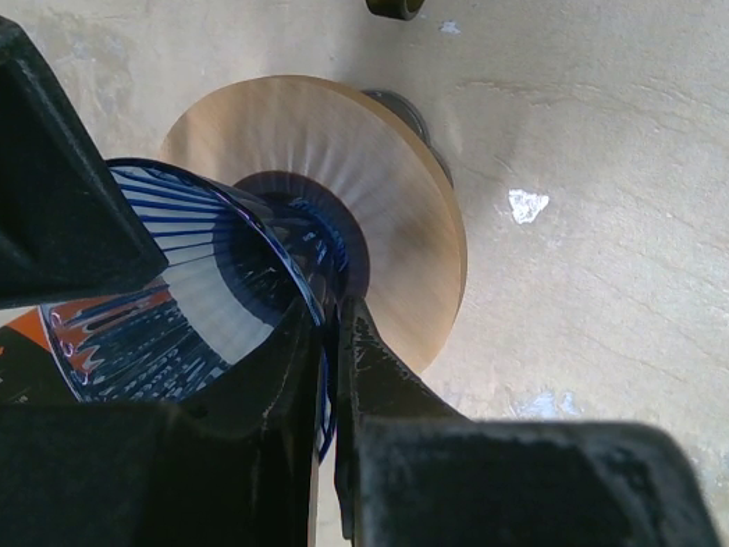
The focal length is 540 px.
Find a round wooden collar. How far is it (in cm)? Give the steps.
Position in the image: (316, 130)
Edge pixels: (222, 89), (463, 291)
Apparent span = sqrt((463 - 222)^2 + (291 - 89)^2) = 314 px
Real span ≈ 10.1 cm
Depth = focal length * real span / apparent span = 540 * 10.1 / 314 = 17.4 cm
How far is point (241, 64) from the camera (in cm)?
27.6
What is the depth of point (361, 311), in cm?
12.8
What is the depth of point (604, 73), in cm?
21.6
